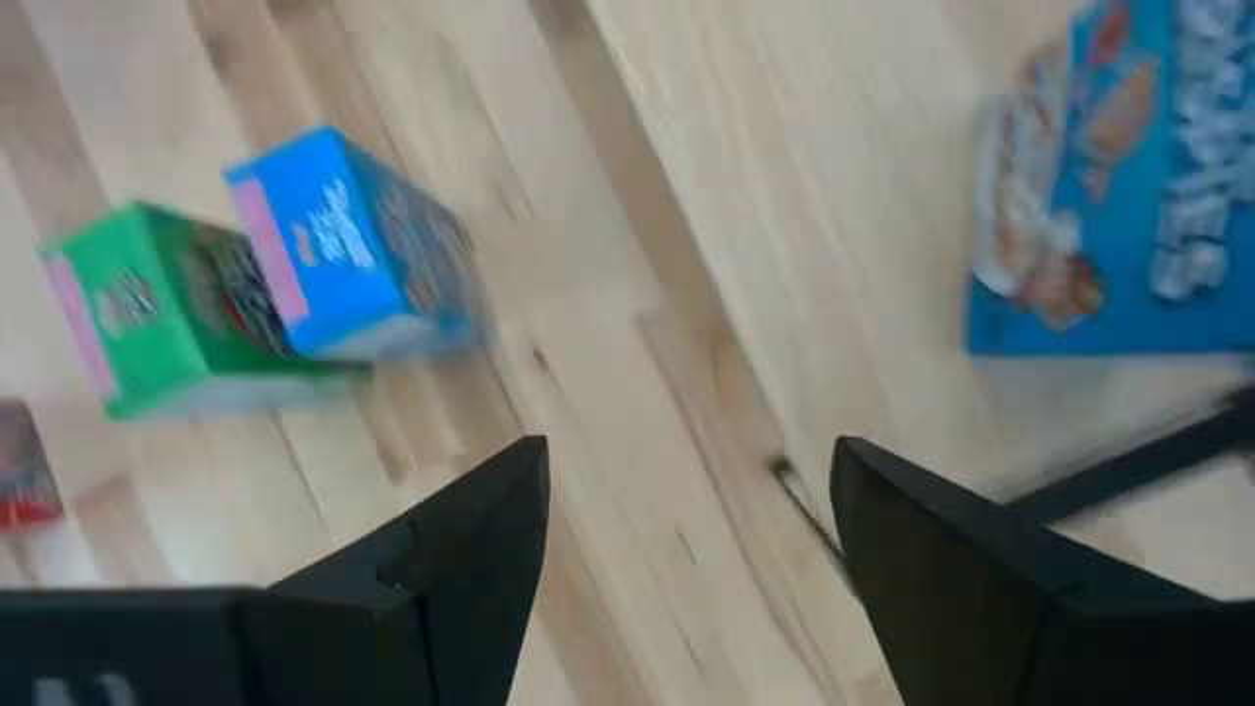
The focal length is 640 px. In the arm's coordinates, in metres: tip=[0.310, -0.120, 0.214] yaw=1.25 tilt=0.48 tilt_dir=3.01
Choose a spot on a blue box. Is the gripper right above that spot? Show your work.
Blue box: pixel (346, 248)
Going straight down, the gripper lands at: (697, 439)
Gap right in the image ≈ -0.119 m
Gap up in the image ≈ 0.067 m
Image right, in the arm's axes = (cos(yaw), sin(yaw)) = (cos(1.25), sin(1.25)) = (0.315, 0.949)
Image up, in the arm's axes = (-sin(yaw), cos(yaw)) = (-0.949, 0.315)
Move = gap right · image right + gap up · image up = -0.119 · (0.315, 0.949) + 0.067 · (-0.949, 0.315) = (-0.101, -0.092) m
New position = tip + move = (0.310, -0.120) + (-0.101, -0.092) = (0.209, -0.212) m
Distance to move = √((-0.101)² + (-0.092)²) = 0.137 m
Lined up (within 0.02 m)? 0.137 ≥ 0.02, so no
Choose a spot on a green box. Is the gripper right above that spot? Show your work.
Green box: pixel (169, 312)
Going straight down, the gripper lands at: (697, 439)
Gap right in the image ≈ -0.185 m
Gap up in the image ≈ 0.045 m
Image right, in the arm's axes = (cos(yaw), sin(yaw)) = (cos(1.25), sin(1.25)) = (0.315, 0.949)
Image up, in the arm's axes = (-sin(yaw), cos(yaw)) = (-0.949, 0.315)
Move = gap right · image right + gap up · image up = -0.185 · (0.315, 0.949) + 0.045 · (-0.949, 0.315) = (-0.101, -0.161) m
New position = tip + move = (0.310, -0.120) + (-0.101, -0.161) = (0.209, -0.281) m
Distance to move = √((-0.101)² + (-0.161)²) = 0.190 m
Lined up (within 0.02 m)? 0.190 ≥ 0.02, so no
